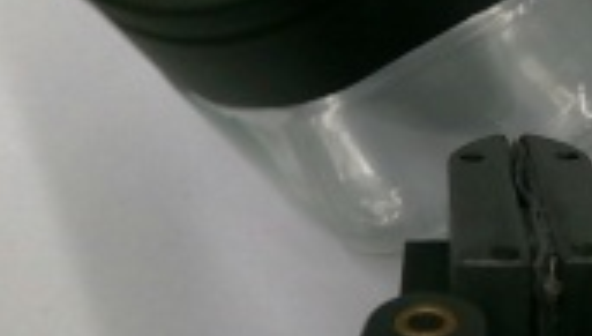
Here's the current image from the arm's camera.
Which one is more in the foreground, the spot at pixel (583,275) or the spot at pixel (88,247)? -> The spot at pixel (583,275)
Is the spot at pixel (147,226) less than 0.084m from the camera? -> No
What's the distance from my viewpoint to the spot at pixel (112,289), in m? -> 0.15m
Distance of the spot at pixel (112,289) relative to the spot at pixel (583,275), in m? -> 0.10m
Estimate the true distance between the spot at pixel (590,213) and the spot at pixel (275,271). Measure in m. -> 0.08m
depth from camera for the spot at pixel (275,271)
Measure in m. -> 0.14m
